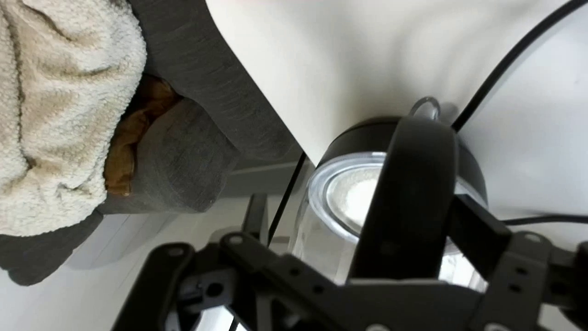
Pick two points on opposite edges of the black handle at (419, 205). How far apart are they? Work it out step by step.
Physical size: about 3.3 cm
Endpoints: (374, 193), (447, 213)
Apparent size = sqrt((447 - 374)^2 + (213 - 193)^2) = 76 px
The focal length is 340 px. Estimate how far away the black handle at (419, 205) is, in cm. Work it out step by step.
Depth = focal length * physical size / apparent size = 340 * 3.3 / 76 = 14.8 cm
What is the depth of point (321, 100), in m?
0.303
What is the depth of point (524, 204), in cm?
31.8
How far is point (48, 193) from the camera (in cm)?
85.1
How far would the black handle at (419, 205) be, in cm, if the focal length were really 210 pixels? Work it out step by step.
Depth = focal length * physical size / apparent size = 210 * 3.3 / 76 = 9.1 cm
